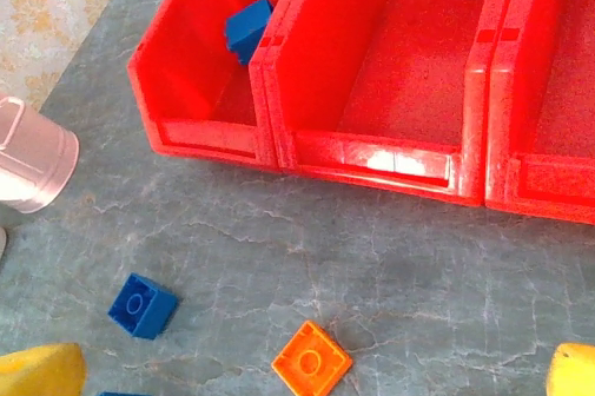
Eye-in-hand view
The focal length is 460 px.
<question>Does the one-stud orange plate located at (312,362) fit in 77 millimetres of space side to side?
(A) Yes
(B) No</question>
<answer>A</answer>
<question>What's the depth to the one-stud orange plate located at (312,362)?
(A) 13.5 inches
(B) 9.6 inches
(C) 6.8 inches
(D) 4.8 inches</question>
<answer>B</answer>
